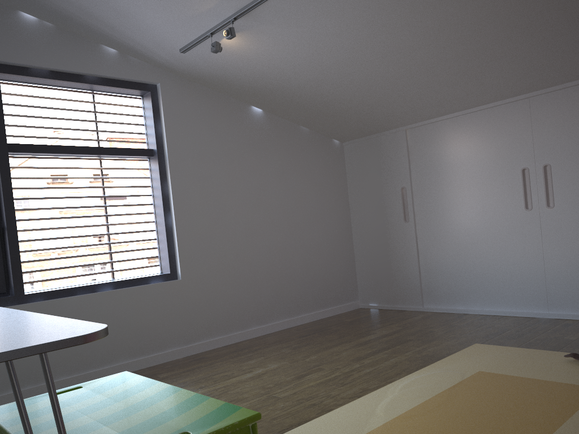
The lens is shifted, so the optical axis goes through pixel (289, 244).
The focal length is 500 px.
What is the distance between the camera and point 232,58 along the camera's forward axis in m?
3.64

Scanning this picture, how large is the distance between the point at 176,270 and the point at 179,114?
1.24 meters

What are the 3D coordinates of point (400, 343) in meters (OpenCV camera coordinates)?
(0.80, 0.71, 3.61)

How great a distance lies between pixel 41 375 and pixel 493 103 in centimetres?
391

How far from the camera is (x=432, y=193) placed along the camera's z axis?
460 cm

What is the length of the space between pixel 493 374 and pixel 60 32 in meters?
3.47

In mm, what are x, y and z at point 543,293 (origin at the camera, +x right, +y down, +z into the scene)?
(2008, 384, 3965)

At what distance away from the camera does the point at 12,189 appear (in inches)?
130

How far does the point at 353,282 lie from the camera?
5.29 metres

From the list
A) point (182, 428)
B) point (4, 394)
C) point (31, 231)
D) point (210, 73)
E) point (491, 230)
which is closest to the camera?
point (182, 428)

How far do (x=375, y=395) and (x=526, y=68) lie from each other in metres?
2.54

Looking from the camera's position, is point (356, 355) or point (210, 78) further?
point (210, 78)

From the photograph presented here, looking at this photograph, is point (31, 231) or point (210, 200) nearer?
point (31, 231)

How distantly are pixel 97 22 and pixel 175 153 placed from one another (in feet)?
3.44

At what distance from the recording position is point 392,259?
497cm

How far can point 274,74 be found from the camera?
3.84m

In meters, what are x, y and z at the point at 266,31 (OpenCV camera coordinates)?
(-0.15, -1.39, 3.27)

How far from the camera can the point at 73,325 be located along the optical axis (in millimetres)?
889

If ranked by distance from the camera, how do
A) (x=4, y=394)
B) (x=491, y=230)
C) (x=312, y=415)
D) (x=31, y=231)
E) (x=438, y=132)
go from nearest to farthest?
1. (x=312, y=415)
2. (x=4, y=394)
3. (x=31, y=231)
4. (x=491, y=230)
5. (x=438, y=132)

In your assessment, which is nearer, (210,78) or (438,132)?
(210,78)

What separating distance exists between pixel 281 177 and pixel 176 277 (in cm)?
141

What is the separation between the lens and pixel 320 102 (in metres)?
4.31

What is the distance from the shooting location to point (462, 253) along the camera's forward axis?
4436 mm
